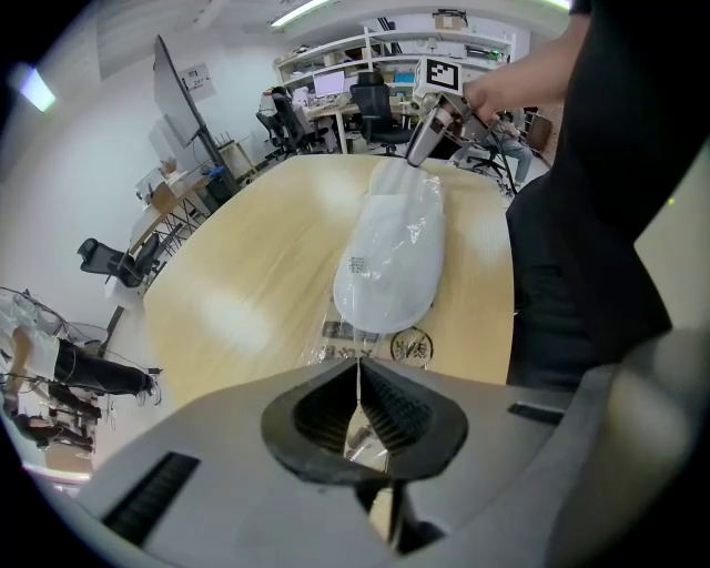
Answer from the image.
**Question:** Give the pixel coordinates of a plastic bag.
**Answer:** (376, 346)

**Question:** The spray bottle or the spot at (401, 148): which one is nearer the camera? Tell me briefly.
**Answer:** I don't see the spray bottle anywhere in the frame.

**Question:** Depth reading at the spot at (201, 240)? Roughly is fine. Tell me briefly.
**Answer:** Seen from the camera, the spot at (201, 240) lies at a depth of 0.29 meters.

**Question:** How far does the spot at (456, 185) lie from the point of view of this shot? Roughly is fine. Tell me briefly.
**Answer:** The estimated depth of the spot at (456, 185) from the camera is 0.27 meters.

